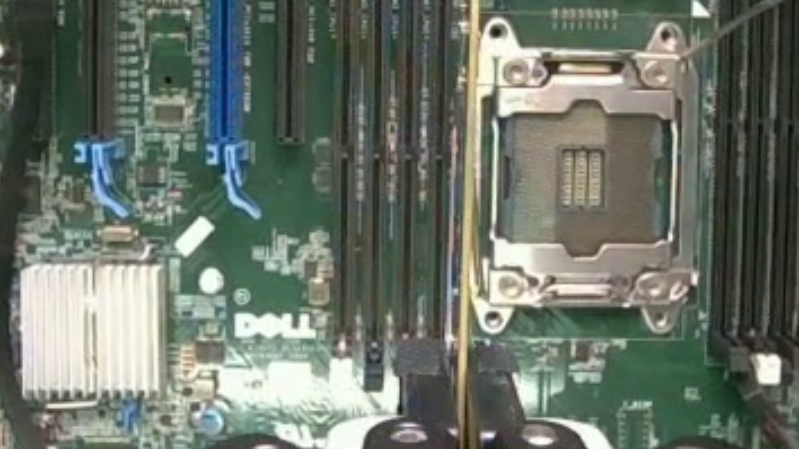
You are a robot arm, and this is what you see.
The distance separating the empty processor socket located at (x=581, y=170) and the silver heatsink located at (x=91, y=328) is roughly 16.6 centimeters.
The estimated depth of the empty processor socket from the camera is 29.1 centimeters.
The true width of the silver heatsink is 4.6 centimeters.
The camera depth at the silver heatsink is 28.5 centimeters.
